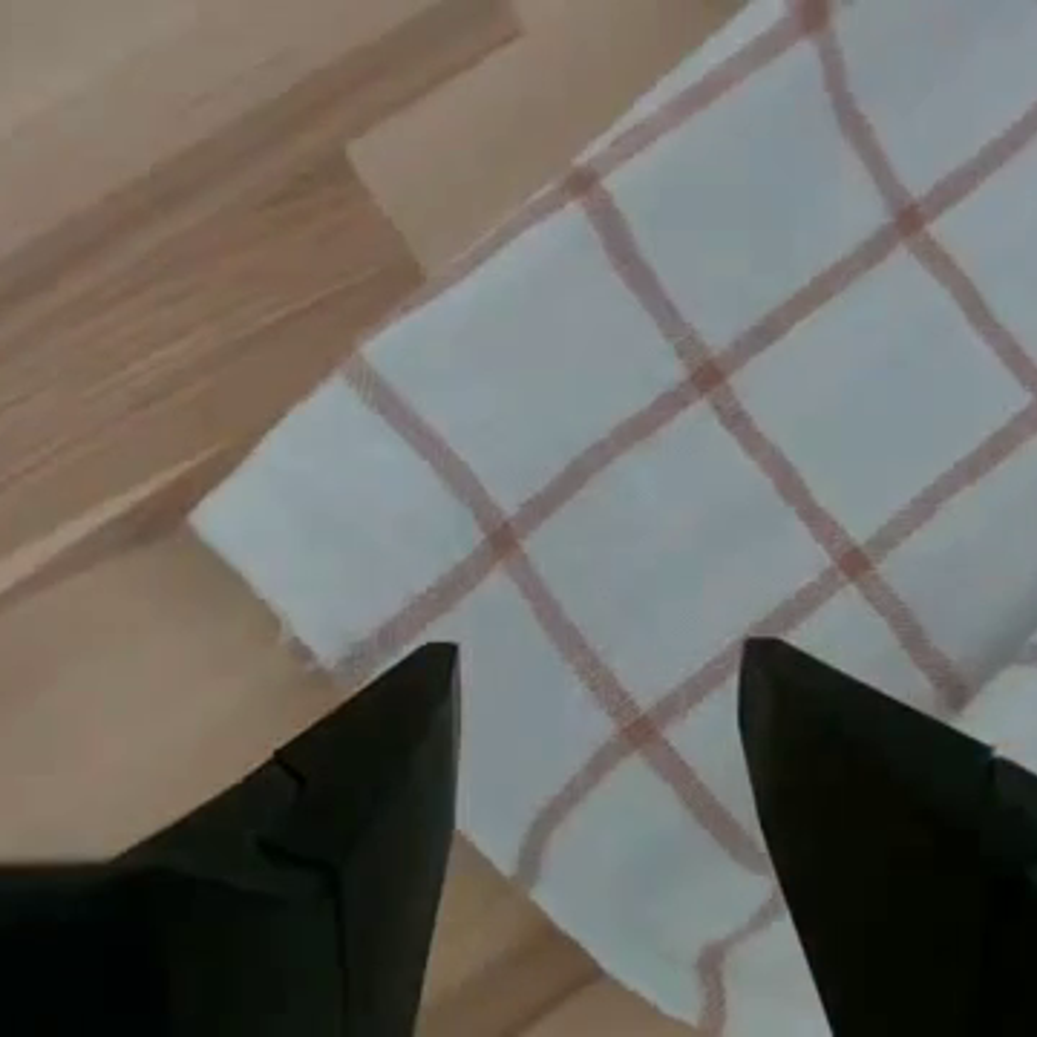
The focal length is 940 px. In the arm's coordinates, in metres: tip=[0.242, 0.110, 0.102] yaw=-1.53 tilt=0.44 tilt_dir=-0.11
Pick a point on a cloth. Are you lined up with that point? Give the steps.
Cloth: pixel (828, 364)
Spot straight below the gripper: (540, 654)
Error right in the image ≈ 0.071 m
Error up in the image ≈ 0.069 m
Image right, in the arm's axes = (cos(yaw), sin(yaw)) = (cos(-1.53), sin(-1.53)) = (0.041, -0.999)
Image up, in the arm's axes = (-sin(yaw), cos(yaw)) = (0.999, 0.041)
Move = error right × image right + error up × image up = 0.071 × (0.041, -0.999) + 0.069 × (0.999, 0.041) = (0.072, -0.068) m
Target = tip + move = (0.242, 0.110) + (0.072, -0.068) = (0.314, 0.042) m
Distance to move = √(0.072² + (-0.068)²) = 0.099 m
Lined up (within 0.02 m)? 0.099 ≥ 0.02, so no
